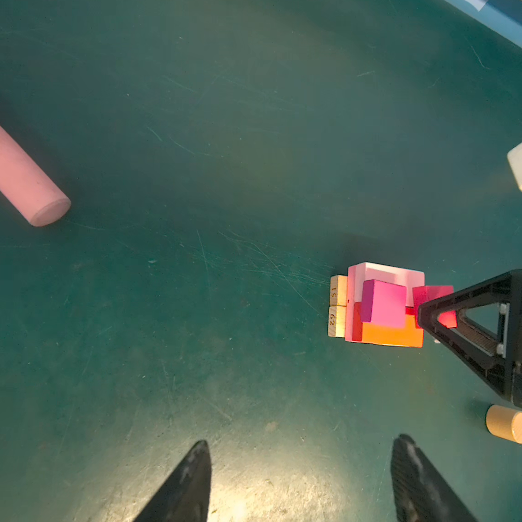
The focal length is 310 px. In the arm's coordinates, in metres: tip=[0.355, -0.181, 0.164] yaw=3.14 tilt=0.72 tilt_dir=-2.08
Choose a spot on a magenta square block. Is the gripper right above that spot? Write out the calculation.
Magenta square block: at (383, 303)
Where the gripper would land: (219, 372)
Offset right in the picture: about 0.109 m
Offset up in the picture: about 0.047 m
Picture right, in the arm's axes = (cos(yaw), sin(yaw)) = (cos(3.14), sin(3.14)) = (-1.000, 0.002)
Picture up, in the arm's axes = (-sin(yaw), cos(yaw)) = (-0.002, -1.000)
Move = offset right * picture right + offset up * picture up = 0.109 * (-1.000, 0.002) + 0.047 * (-0.002, -1.000) = (-0.109, -0.047) m
Target = tip + move = (0.355, -0.181) + (-0.109, -0.047) = (0.246, -0.228) m
Distance to move = sqrt((-0.109)^2 + (-0.047)^2) = 0.119 m
Lined up (within 0.02 m)? 0.119 >= 0.02, so no
